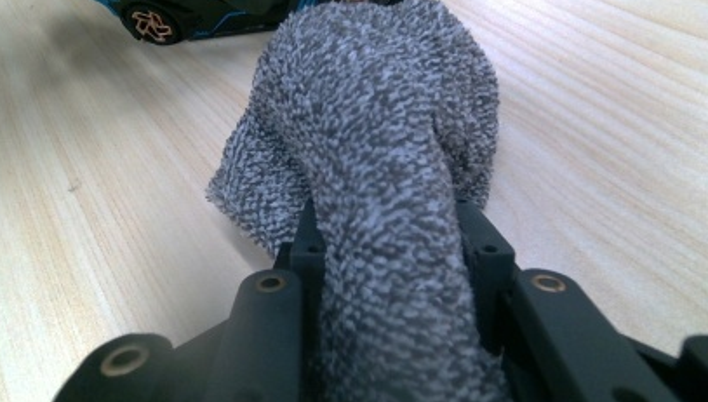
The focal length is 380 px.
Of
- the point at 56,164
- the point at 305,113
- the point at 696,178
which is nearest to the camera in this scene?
the point at 305,113

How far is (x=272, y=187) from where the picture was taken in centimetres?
9.7

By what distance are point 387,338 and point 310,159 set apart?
0.041 m

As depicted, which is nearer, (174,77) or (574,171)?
(574,171)

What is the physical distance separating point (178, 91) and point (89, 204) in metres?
0.059

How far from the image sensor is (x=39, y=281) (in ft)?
0.427

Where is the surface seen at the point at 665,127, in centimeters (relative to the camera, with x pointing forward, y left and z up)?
(12.0, -10.0, 2.3)

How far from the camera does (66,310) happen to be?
124mm

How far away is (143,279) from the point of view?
124 millimetres

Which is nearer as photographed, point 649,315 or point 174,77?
point 649,315

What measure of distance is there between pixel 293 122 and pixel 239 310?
0.044 meters

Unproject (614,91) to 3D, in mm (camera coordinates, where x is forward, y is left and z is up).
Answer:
(130, -90, 38)

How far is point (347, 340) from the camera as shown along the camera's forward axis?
0.216 ft

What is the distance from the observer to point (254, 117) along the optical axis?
0.101m

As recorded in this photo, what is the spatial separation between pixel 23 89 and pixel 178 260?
0.450 feet

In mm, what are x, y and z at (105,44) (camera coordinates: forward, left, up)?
(188, 125, 79)

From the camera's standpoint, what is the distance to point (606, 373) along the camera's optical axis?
0.160 feet

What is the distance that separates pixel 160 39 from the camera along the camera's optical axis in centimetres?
17.5

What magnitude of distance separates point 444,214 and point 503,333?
25 millimetres

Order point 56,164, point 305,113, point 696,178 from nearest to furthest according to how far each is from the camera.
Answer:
point 305,113, point 696,178, point 56,164

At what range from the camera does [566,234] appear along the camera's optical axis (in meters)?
0.110

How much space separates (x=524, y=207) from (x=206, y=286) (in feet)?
0.335

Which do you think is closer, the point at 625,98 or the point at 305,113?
the point at 305,113
